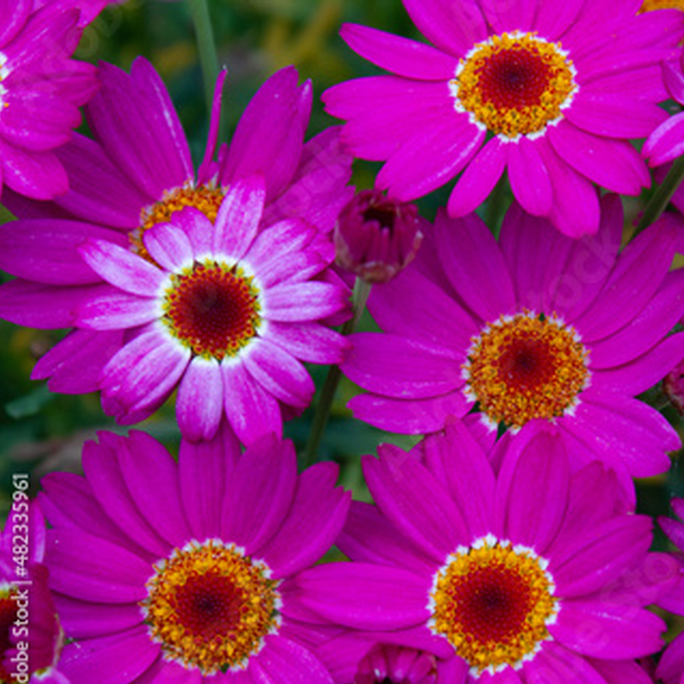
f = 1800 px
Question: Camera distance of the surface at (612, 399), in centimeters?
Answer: approximately 24.8 cm

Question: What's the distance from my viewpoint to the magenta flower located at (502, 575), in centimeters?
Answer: approximately 24.1 cm

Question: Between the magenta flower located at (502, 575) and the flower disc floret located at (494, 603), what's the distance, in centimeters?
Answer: approximately 0.4 cm

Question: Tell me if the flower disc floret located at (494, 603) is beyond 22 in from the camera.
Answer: no

